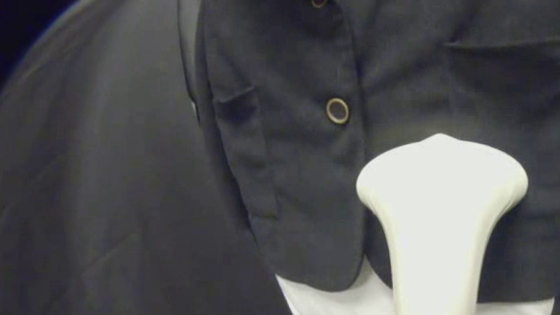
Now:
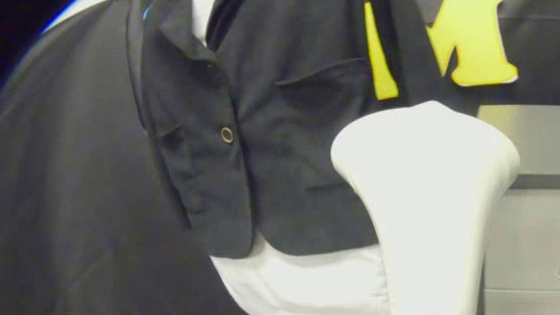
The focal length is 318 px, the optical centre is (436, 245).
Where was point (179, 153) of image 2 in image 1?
[245, 130]
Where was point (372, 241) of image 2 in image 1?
[550, 297]
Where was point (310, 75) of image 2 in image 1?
[513, 45]
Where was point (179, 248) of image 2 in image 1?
[218, 236]
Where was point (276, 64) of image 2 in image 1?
[449, 15]
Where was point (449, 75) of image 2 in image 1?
out of view
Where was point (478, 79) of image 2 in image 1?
out of view
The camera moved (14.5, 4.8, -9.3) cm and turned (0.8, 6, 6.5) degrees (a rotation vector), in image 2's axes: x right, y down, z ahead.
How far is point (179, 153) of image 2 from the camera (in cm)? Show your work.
In image 1: (245, 130)
Lens distortion: too large to triangulate
Depth by eye ≈ 32.1 cm
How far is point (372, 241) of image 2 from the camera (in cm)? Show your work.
In image 1: (550, 297)
Lens distortion: too large to triangulate
Depth by eye ≈ 35.0 cm
